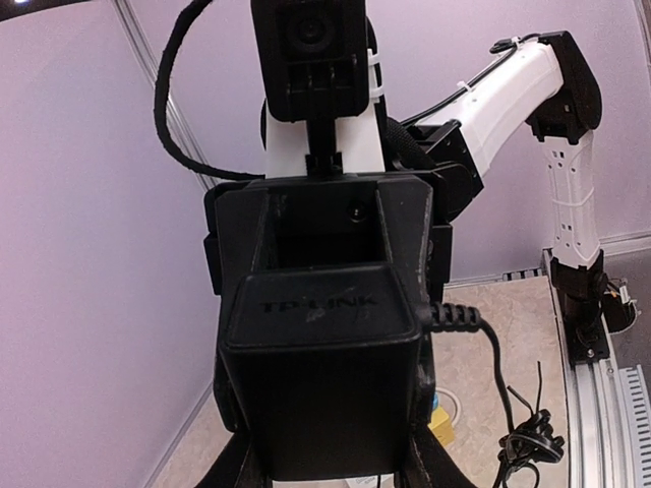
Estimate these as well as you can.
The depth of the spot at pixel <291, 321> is 62mm.
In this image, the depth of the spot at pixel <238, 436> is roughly 75mm.
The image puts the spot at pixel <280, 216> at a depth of 128mm.
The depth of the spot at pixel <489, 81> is 260mm.
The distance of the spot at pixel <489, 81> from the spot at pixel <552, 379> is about 440mm.
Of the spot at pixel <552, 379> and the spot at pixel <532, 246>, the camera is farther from the spot at pixel <532, 246>.
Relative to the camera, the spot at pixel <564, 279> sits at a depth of 444mm.
